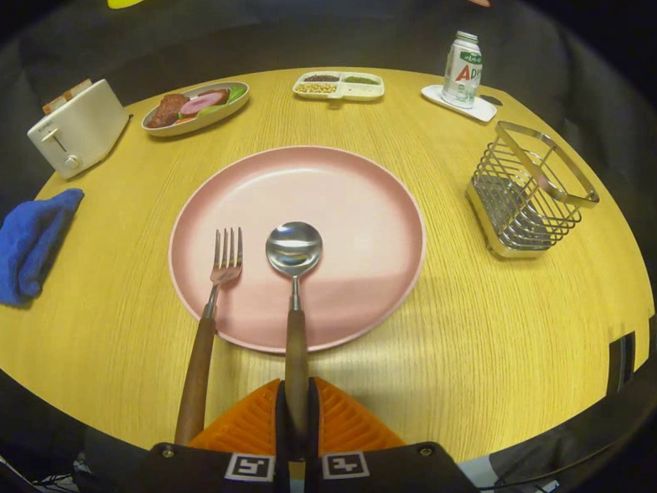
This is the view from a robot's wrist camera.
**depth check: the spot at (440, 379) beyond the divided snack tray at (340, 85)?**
no

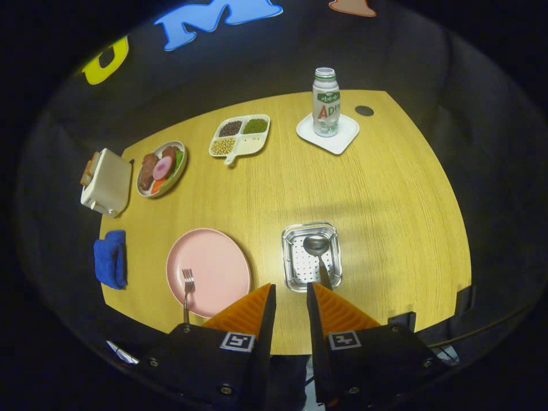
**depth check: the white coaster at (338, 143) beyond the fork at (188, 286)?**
yes

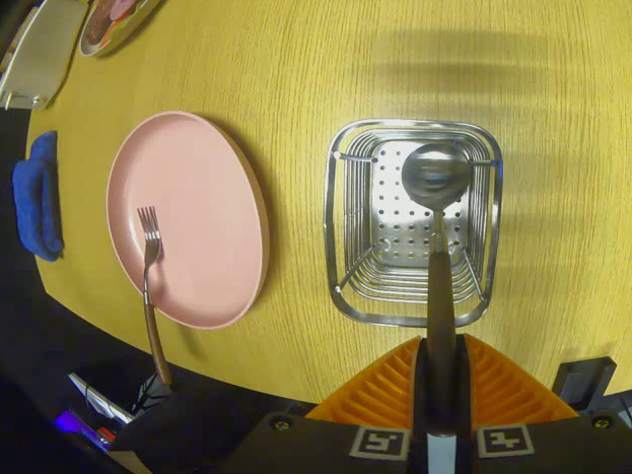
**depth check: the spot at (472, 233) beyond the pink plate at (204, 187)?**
no

